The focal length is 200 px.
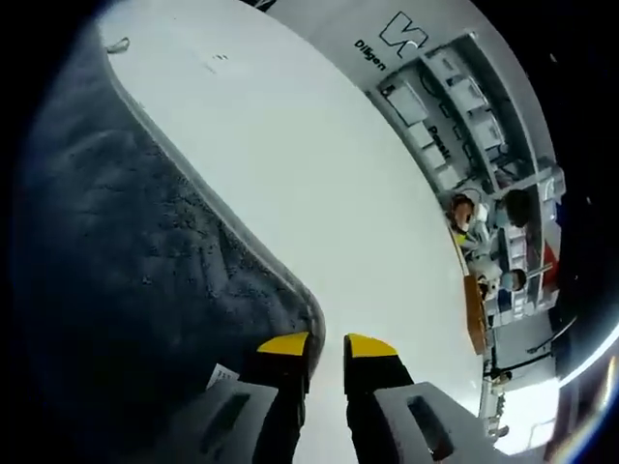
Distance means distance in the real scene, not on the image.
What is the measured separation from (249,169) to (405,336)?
0.760 ft

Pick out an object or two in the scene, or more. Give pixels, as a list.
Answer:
- small white label [223, 375]
- rounded towel [126, 280]

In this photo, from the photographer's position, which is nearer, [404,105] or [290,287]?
[290,287]

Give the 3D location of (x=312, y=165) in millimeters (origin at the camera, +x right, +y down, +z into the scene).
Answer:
(-8, -73, 188)

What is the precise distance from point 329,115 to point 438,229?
1.493 feet

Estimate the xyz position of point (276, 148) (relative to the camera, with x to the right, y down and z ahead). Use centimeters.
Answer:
(-3.9, -8.0, 15.9)

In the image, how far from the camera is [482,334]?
521mm

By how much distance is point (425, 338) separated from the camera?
0.794ft

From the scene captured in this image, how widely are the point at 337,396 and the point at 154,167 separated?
190 mm

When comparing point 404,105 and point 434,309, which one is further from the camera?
point 404,105

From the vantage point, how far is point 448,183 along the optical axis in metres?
1.81

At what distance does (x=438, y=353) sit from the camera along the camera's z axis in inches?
10.66

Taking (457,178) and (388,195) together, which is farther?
(457,178)

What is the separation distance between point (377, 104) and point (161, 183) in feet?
6.80

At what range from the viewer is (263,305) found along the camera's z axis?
101 millimetres

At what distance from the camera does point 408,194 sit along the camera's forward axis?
40.1cm

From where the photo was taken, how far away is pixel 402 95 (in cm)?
141.7

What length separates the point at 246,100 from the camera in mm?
152
